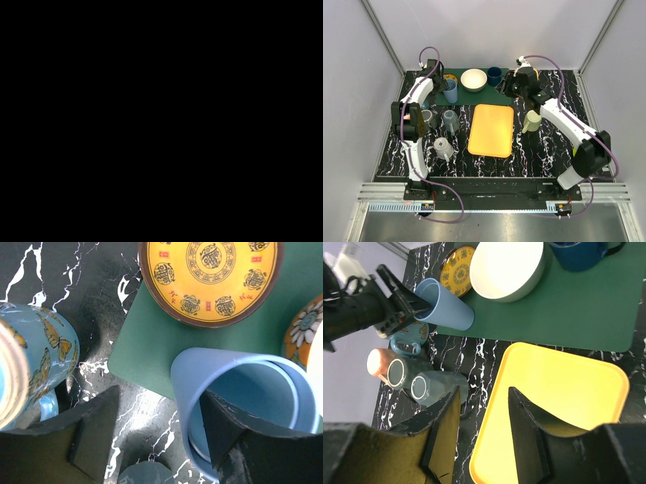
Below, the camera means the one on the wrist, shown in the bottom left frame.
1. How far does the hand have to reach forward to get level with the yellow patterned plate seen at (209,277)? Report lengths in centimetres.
12.9 centimetres
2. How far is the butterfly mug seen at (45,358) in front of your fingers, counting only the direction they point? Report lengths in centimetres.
0.9 centimetres
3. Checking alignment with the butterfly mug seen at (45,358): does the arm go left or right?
left
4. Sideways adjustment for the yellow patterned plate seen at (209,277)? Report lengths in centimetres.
5.3 centimetres to the right
